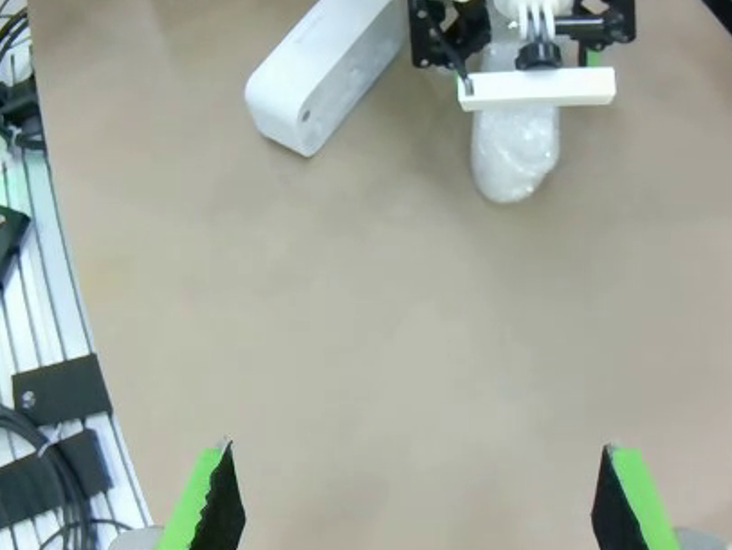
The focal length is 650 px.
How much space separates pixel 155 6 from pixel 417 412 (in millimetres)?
446

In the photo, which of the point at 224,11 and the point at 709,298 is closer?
the point at 709,298

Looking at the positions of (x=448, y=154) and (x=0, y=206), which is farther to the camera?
(x=0, y=206)

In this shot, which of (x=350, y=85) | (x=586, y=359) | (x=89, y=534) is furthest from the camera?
(x=89, y=534)

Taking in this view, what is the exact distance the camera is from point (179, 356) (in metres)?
0.448

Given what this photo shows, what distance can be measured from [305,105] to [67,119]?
0.247 meters

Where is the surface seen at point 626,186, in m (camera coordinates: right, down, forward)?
(0.196, -0.067, 0.462)

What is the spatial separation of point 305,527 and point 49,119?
41.5cm

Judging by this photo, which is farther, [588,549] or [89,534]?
[89,534]

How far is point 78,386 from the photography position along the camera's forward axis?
0.585 m

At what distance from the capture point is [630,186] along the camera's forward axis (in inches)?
18.16

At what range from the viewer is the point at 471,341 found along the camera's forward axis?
0.433 metres

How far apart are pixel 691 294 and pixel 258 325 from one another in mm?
310

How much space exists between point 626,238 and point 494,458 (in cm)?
18.5

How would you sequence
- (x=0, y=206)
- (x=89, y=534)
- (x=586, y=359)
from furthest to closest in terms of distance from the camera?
1. (x=0, y=206)
2. (x=89, y=534)
3. (x=586, y=359)

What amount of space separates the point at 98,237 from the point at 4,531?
32.1cm

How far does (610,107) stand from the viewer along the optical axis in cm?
48.6

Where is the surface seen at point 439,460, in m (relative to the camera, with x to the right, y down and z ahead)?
(0.047, 0.120, 0.409)

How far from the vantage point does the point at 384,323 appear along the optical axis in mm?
444

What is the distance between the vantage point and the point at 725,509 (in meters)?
0.375

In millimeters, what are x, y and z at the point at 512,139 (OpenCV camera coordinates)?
(93, -86, 401)

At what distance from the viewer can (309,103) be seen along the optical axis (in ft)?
1.435

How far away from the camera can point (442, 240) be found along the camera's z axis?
0.460m
